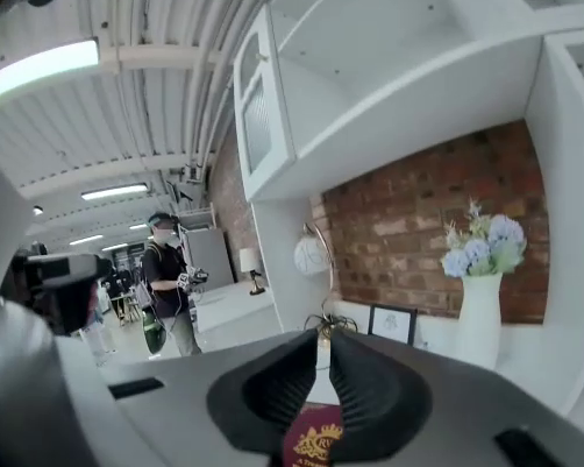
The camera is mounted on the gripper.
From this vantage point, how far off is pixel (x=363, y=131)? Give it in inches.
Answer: From the viewpoint of this photo, pixel (x=363, y=131) is 9.9 in away.
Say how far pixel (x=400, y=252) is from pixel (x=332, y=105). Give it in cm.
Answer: A straight line from pixel (x=400, y=252) to pixel (x=332, y=105) would be 48.3 cm long.
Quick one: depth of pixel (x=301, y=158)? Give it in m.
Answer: The range from the camera to pixel (x=301, y=158) is 0.341 m.
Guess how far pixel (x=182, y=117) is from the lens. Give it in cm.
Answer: Relative to the camera, pixel (x=182, y=117) sits at a depth of 204.3 cm.
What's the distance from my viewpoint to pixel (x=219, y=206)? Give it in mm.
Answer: Pixel (x=219, y=206) is at a depth of 2886 mm.
